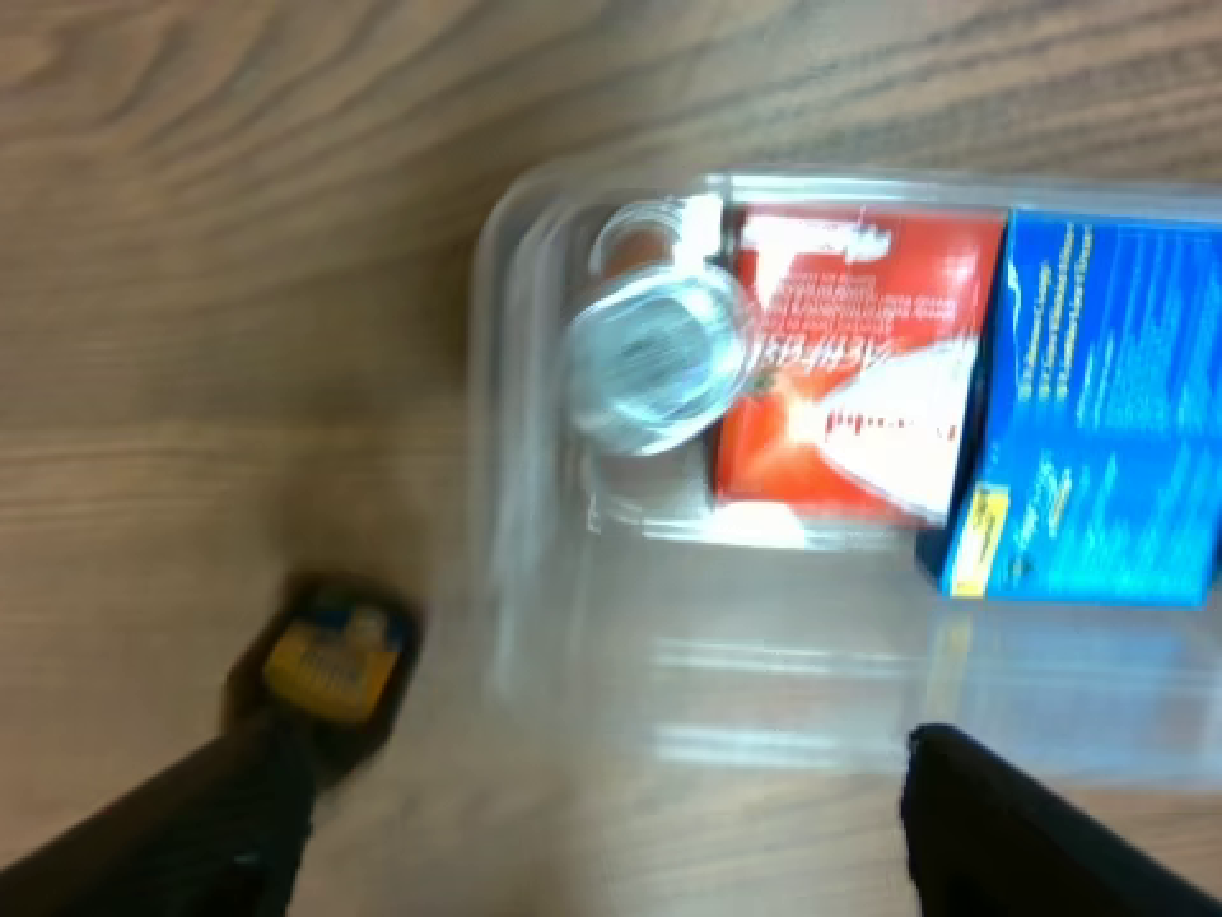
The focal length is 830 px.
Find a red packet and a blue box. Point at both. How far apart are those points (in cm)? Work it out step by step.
Red packet: pixel (864, 278), depth ≈ 22.1 cm
Blue box: pixel (1146, 304), depth ≈ 22.0 cm
Difference across the image ≈ 7.6 cm
Depth difference = 22.1 - 22.0 = 0.1 cm
Total distance = sqrt(difference across the image^2 + depth difference^2) = sqrt(7.6^2 + 0.1^2) = 7.6 cm
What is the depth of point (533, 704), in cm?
31.6
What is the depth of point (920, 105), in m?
0.238
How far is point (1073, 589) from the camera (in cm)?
24.9
